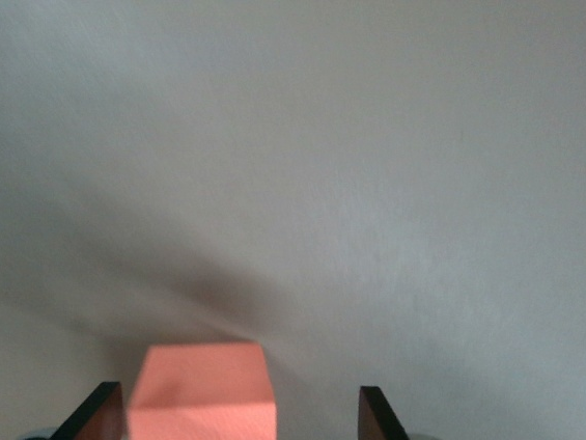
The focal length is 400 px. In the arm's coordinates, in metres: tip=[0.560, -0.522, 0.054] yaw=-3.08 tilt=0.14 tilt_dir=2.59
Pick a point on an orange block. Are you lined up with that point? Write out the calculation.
Orange block: at (203, 416)
Spot straight below the gripper: (241, 405)
Error right in the picture ≈ -0.016 m
Error up in the picture ≈ -0.001 m
Picture right, in the arm's axes = (cos(yaw), sin(yaw)) = (cos(-3.08), sin(-3.08)) = (-0.998, -0.062)
Picture up, in the arm's axes = (-sin(yaw), cos(yaw)) = (0.062, -0.998)
Move = error right × picture right + error up × picture up = -0.016 × (-0.998, -0.062) + (-0.001) × (0.062, -0.998) = (0.016, 0.002) m
New position = tip + move = (0.560, -0.522) + (0.016, 0.002) = (0.576, -0.520) m
Distance to move = √(0.016² + 0.002²) = 0.016 m
Lined up (within 0.02 m)? 0.016 < 0.02, so yes
